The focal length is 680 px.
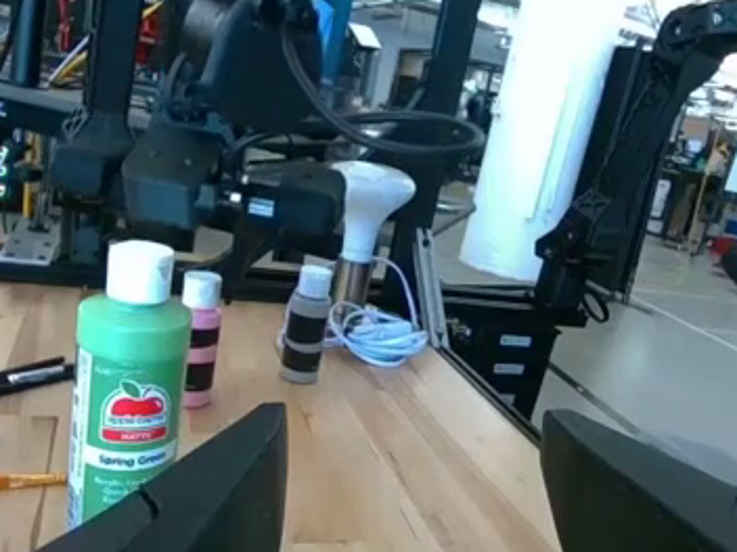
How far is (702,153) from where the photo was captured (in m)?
4.015

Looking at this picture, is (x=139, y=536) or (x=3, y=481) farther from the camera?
(x=3, y=481)

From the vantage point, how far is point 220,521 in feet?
0.230

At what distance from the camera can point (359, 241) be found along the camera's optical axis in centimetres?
66.4

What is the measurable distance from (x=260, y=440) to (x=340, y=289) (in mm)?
584

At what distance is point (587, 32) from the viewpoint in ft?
8.606

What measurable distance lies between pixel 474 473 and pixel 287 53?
1.011ft

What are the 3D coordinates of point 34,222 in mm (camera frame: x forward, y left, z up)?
(716, 355, 56)

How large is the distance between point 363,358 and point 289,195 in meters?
0.225

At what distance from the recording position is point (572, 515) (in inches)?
3.66

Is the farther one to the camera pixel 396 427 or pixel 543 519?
pixel 396 427

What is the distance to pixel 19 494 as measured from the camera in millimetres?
366

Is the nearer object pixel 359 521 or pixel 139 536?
pixel 139 536

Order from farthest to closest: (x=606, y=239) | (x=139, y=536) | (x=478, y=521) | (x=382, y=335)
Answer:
(x=606, y=239) > (x=382, y=335) > (x=478, y=521) > (x=139, y=536)

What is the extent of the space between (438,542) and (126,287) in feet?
0.778

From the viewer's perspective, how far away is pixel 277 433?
0.307ft

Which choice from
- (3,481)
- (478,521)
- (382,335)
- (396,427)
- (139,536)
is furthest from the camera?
(382,335)

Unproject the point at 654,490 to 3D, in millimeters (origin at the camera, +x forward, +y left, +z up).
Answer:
(75, -32, -24)

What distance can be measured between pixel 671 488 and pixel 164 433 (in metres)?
0.268

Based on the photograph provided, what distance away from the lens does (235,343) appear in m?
0.618

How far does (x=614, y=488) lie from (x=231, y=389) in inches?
18.94

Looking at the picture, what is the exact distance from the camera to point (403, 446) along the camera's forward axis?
1.632ft

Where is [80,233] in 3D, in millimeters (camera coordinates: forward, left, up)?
(685, 293, 43)
